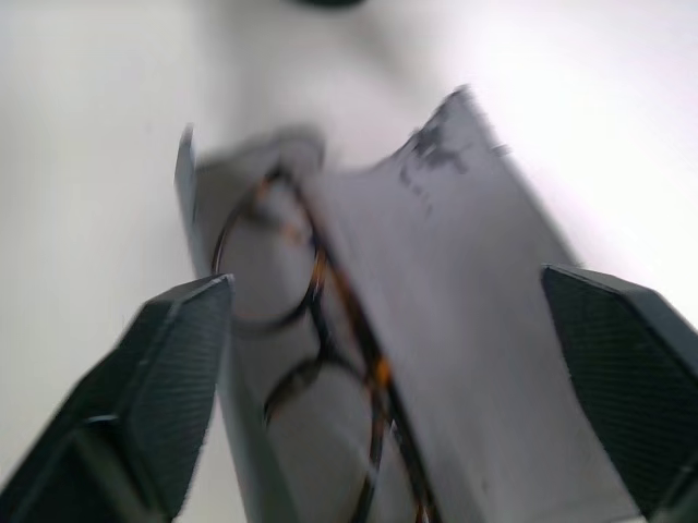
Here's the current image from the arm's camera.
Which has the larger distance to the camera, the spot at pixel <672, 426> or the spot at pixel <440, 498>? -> the spot at pixel <440, 498>
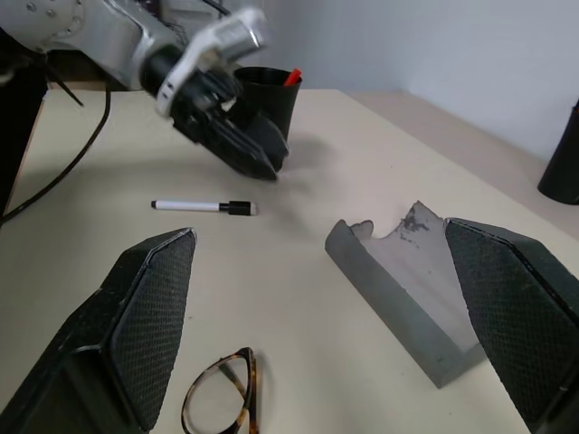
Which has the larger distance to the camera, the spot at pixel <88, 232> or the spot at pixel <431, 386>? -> the spot at pixel <88, 232>
